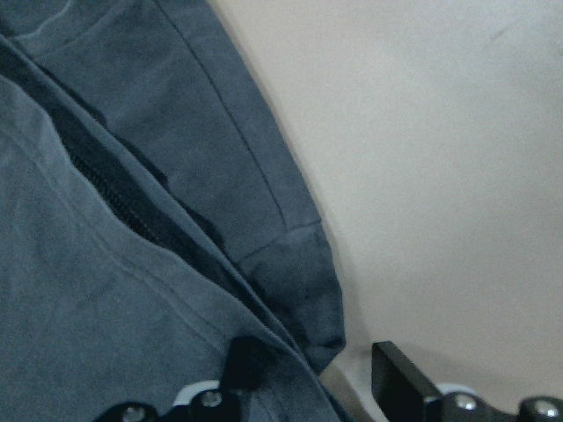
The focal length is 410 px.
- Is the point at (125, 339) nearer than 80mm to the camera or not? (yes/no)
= No.
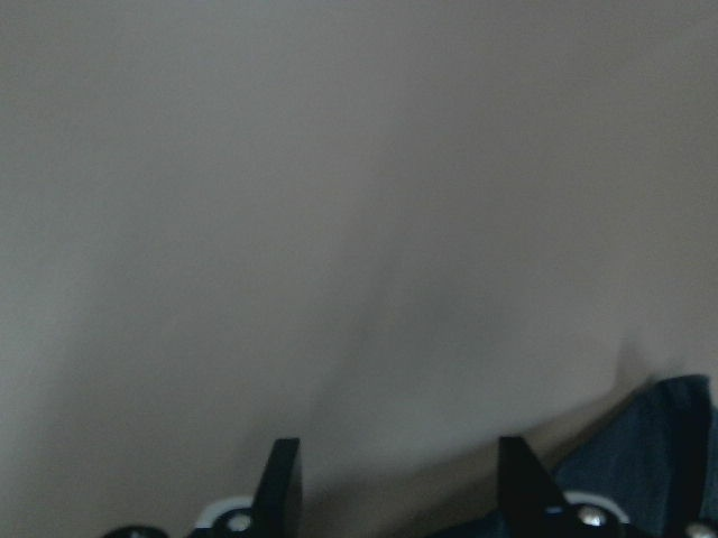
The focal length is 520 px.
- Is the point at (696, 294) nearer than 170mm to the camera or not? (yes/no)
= No.
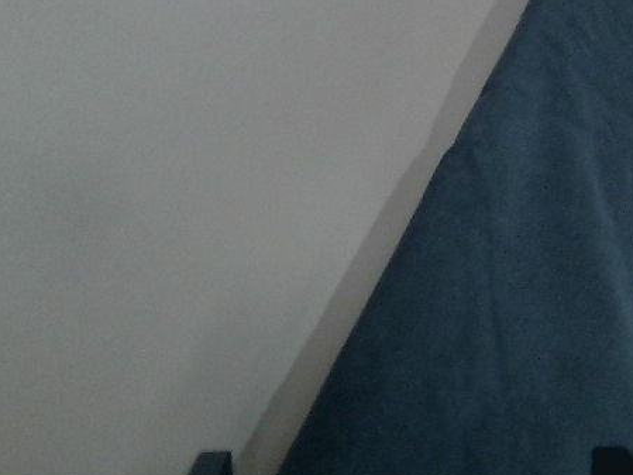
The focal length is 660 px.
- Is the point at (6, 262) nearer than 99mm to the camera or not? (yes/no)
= No.
